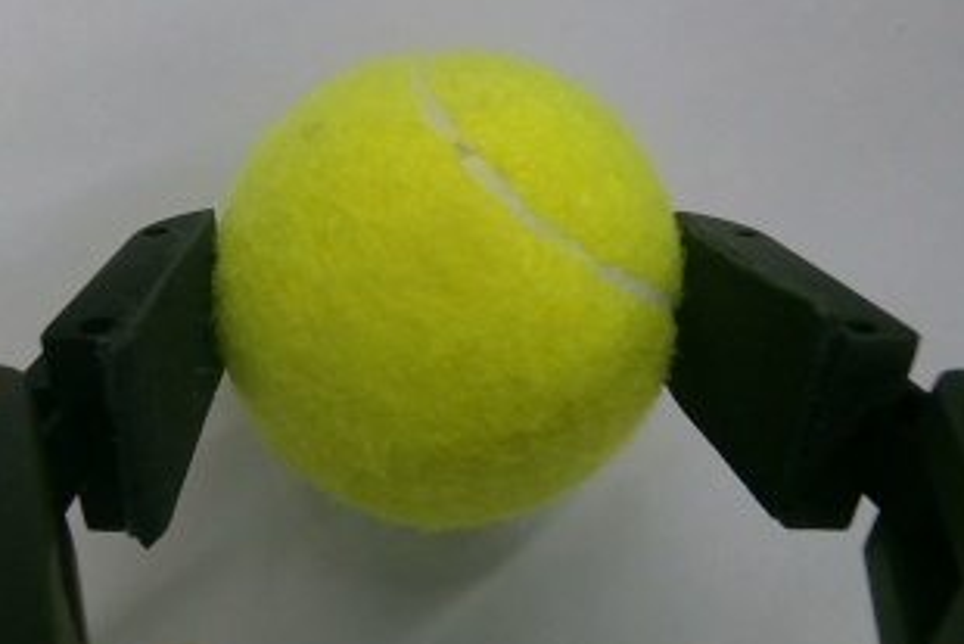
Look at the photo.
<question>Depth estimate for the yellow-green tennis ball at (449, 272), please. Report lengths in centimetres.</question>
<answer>That's 8.1 centimetres.</answer>
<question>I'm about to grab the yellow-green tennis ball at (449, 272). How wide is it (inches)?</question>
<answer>Around 2.5 inches, I'd say.</answer>
